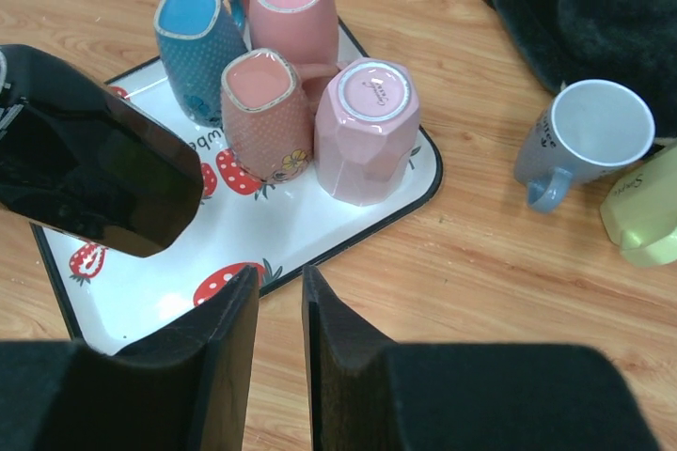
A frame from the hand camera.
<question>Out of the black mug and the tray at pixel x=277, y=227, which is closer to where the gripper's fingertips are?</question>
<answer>black mug</answer>
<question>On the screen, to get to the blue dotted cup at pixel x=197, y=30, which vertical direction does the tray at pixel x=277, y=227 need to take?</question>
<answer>up</answer>
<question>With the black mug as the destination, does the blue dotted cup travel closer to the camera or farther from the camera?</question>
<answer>closer</answer>
